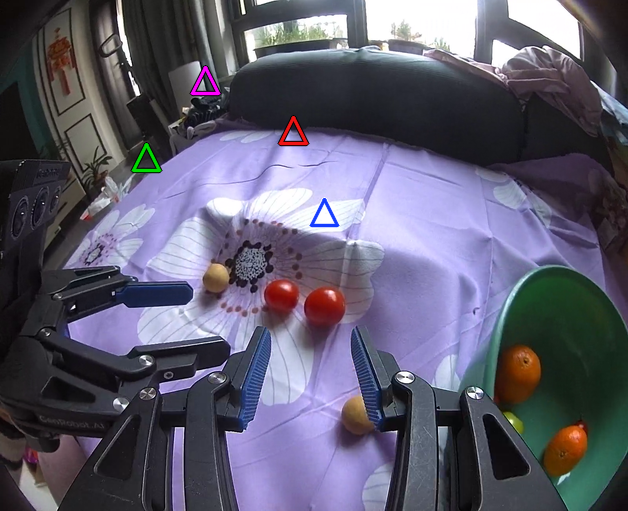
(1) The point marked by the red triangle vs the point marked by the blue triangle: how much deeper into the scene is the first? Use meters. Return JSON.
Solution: {"result_m": 0.239}
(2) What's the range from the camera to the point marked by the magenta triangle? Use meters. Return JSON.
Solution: {"result_m": 0.840}
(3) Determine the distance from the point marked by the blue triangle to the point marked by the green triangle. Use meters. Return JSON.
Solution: {"result_m": 2.264}
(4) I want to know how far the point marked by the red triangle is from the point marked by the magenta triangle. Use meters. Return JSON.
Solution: {"result_m": 0.869}
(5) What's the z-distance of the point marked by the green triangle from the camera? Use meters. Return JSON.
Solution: {"result_m": 1.638}
